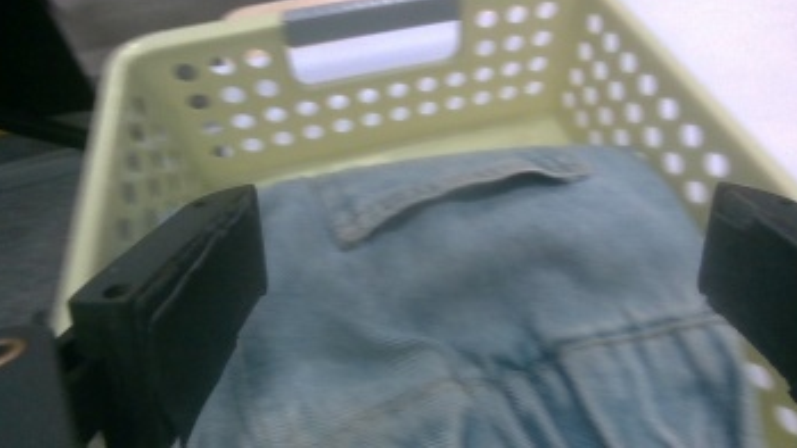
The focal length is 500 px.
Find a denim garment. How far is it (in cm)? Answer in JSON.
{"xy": [481, 317], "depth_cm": 16.1}
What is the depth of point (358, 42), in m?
0.32
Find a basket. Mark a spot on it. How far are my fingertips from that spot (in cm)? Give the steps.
Where the fingertips would meet: at (473, 208), depth ≈ 11.4 cm
Basket: at (474, 67), depth ≈ 24.7 cm
Ahead = object depth − fingertip depth = 24.7 − 11.4 = 13.3 cm
Right of the fingertips ≈ 1.2 cm
Down from the fingertips ≈ -6.2 cm
Distance = √(ahead² + right² + down²) = √(13.3² + 1.2² + (-6.2)²) = 14.7 cm
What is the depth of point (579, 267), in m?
0.16
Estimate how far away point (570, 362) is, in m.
0.14
